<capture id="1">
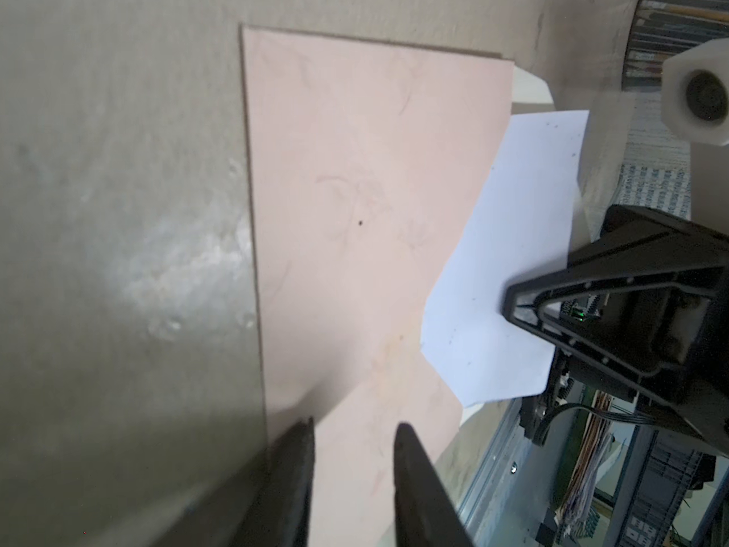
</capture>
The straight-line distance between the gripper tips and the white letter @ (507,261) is 9.8 cm.
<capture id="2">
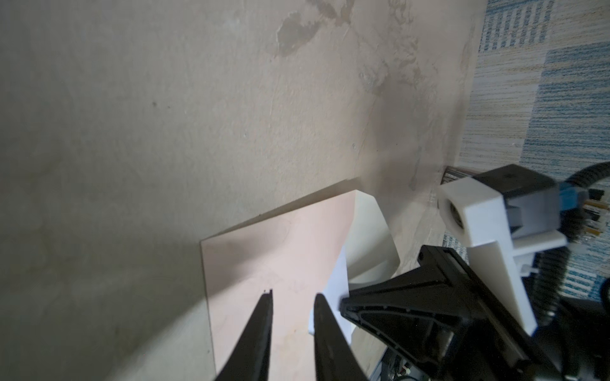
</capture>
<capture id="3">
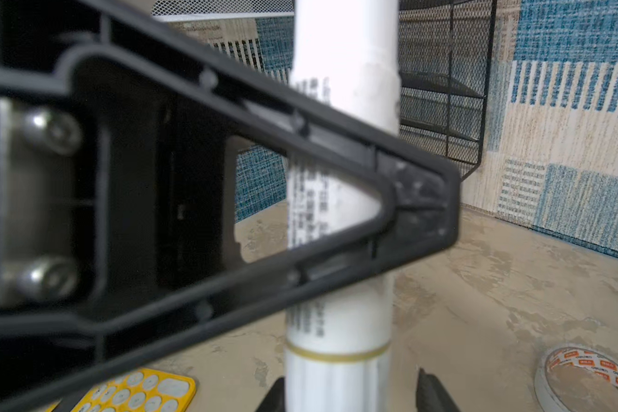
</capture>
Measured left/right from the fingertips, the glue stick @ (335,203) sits 0.3 cm left.
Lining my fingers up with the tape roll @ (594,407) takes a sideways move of 23.3 cm right.
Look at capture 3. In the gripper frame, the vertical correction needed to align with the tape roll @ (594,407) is 20.2 cm down.
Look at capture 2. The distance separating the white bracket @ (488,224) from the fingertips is 11.6 cm.
